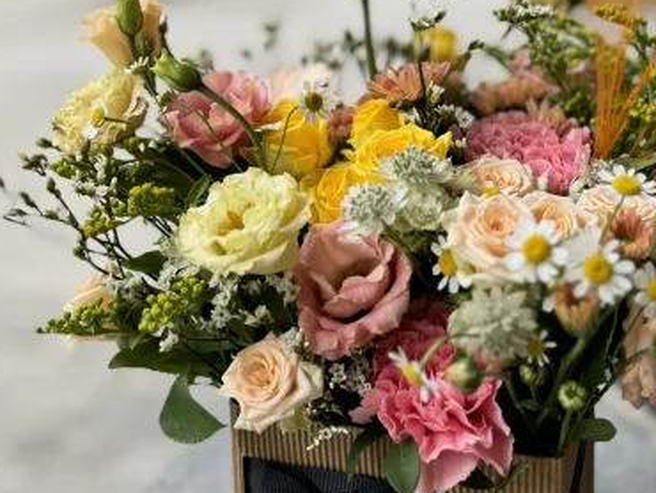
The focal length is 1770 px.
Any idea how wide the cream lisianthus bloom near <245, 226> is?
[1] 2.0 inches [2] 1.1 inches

1

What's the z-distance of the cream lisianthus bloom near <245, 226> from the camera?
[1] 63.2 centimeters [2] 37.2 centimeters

1

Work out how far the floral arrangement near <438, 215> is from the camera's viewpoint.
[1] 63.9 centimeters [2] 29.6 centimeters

1

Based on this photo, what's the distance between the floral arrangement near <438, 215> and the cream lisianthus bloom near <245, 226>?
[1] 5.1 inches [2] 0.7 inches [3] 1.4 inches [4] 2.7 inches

4

